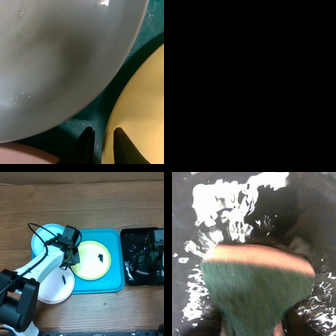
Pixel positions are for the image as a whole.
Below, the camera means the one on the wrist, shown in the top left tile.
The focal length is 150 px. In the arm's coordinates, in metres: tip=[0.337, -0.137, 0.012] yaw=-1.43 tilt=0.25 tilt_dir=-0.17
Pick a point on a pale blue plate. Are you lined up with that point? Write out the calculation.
Pale blue plate: at (40, 59)
Going straight down, the gripper lands at: (101, 123)
Offset right in the picture ≈ -0.039 m
Offset up in the picture ≈ 0.047 m
Picture right, in the arm's axes = (cos(yaw), sin(yaw)) = (cos(-1.43), sin(-1.43)) = (0.140, -0.990)
Picture up, in the arm's axes = (-sin(yaw), cos(yaw)) = (0.990, 0.140)
Move = offset right × picture right + offset up × picture up = -0.039 × (0.140, -0.990) + 0.047 × (0.990, 0.140) = (0.041, 0.045) m
Target = tip + move = (0.337, -0.137) + (0.041, 0.045) = (0.378, -0.092) m
Distance to move = √(0.041² + 0.045²) = 0.061 m
Lined up (within 0.02 m)? 0.061 ≥ 0.02, so no
